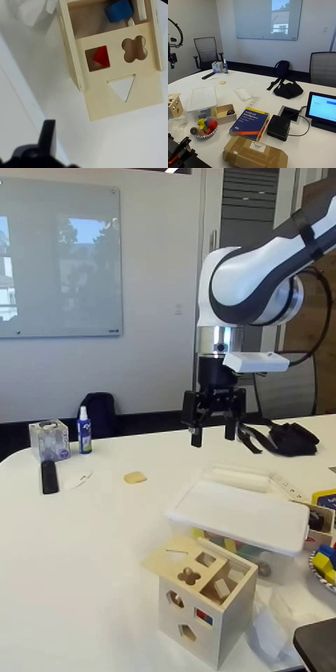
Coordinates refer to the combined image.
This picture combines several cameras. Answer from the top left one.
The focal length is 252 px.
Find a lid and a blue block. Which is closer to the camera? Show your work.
Lid: at (116, 66), depth: about 39.5 cm
Blue block: at (119, 10), depth: about 43.7 cm
Compare the depths: 39.5 < 43.7
Answer: lid
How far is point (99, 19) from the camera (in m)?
0.489
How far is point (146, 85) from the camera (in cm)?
40.8
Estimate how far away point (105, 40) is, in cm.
38.5
